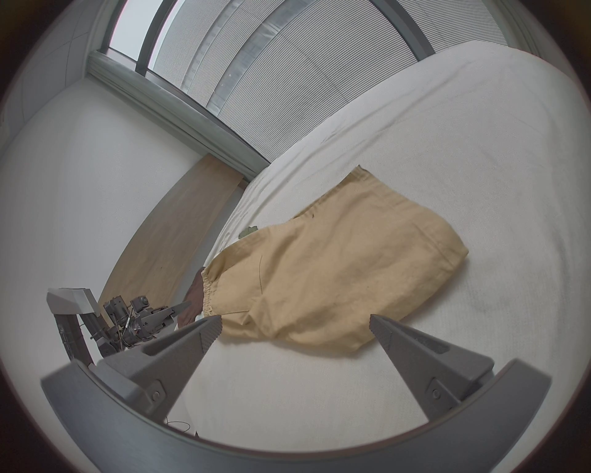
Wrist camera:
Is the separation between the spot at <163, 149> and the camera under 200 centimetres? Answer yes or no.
Yes.
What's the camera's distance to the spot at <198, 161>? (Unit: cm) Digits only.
117.8
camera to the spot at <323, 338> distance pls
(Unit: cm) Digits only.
14.8
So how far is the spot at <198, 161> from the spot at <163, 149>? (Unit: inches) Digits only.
12.6
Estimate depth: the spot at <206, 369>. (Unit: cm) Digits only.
30.4
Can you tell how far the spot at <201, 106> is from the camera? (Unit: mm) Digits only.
954
